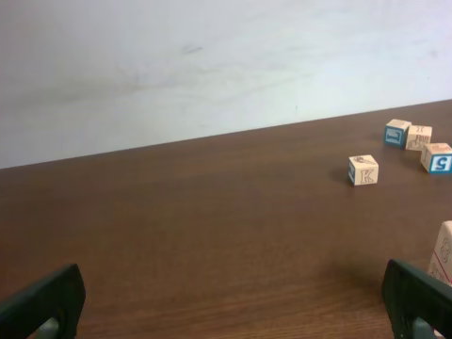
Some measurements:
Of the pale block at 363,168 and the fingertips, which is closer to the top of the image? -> the pale block at 363,168
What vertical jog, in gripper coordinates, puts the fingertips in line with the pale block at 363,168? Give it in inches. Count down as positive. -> 4.0
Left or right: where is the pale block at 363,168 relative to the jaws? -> right
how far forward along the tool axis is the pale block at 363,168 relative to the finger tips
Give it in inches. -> 11.4
